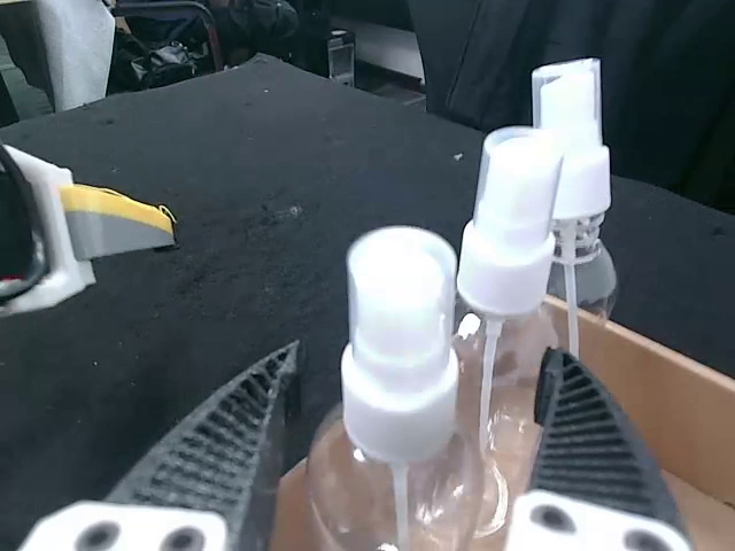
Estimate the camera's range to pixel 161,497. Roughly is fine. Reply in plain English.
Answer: About 8 cm from the camera.
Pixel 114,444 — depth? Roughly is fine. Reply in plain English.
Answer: It's about 23 cm away.
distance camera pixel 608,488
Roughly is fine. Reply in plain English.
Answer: I'd say 8 cm.
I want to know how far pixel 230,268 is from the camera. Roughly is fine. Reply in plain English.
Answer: It's 32 cm away.
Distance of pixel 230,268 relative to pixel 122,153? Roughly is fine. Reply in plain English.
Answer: 19 cm or so.
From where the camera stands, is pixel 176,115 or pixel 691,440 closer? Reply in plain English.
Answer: Pixel 691,440, I think.
